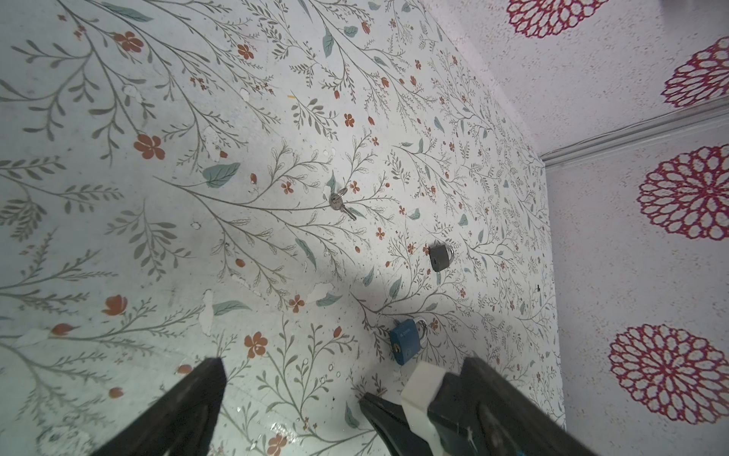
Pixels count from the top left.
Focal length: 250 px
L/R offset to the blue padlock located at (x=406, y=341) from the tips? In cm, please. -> For the blue padlock located at (x=406, y=341): 7.6cm to the right.
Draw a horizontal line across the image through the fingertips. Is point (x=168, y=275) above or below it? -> Point (x=168, y=275) appears above the fingertips in the image.
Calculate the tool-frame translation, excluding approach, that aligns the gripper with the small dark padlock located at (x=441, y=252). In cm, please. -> The sideways and vertical offset from the gripper's axis to the small dark padlock located at (x=441, y=252) is 14.7cm to the right and 11.0cm down.
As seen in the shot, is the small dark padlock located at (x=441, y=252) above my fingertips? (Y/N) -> Y.
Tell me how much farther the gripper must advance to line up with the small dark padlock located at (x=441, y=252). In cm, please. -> I'd say 25.1cm.
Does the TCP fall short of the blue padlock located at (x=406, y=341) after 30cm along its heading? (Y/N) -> N
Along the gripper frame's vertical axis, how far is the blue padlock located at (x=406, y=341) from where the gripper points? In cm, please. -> In the tool frame, the vertical correction needed to align with the blue padlock located at (x=406, y=341) is 15.7cm down.
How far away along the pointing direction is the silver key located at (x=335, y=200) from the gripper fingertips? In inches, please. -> The silver key located at (x=335, y=200) is 8.0in ahead.
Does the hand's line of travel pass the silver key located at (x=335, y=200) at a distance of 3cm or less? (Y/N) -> Y
